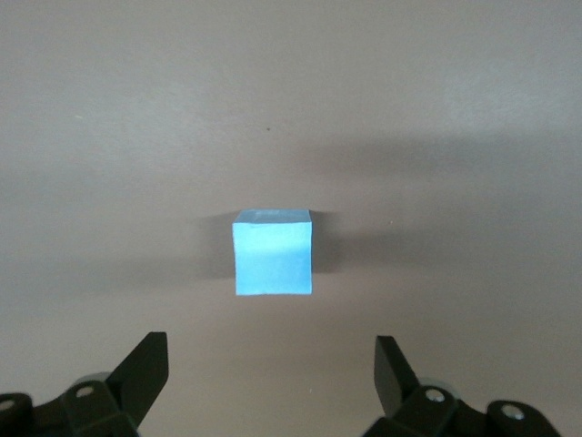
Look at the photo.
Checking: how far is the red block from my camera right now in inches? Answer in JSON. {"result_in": null}
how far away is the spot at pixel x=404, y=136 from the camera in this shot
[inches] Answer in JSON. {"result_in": 12.2}
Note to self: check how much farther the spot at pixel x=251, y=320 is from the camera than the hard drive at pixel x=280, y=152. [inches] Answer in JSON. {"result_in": null}
